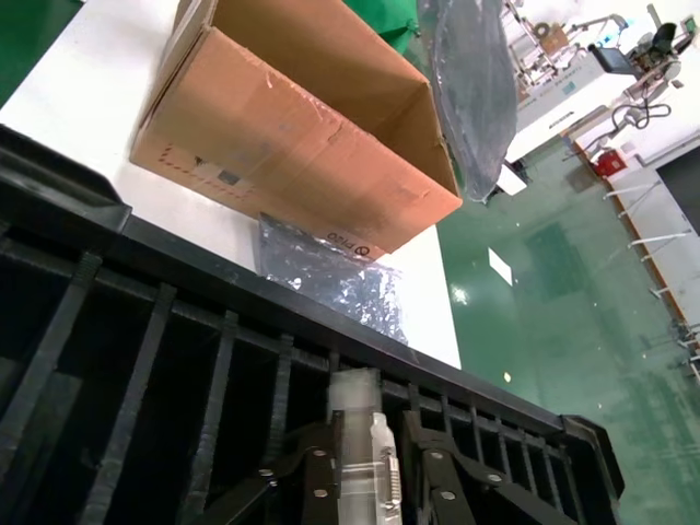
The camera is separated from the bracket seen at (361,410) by 27.6 cm.
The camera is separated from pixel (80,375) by 27.5 cm.
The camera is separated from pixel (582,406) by 273.7 cm.
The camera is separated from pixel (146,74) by 47.8 cm.
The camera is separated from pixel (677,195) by 597.9 cm.
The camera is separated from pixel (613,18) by 570.4 cm.
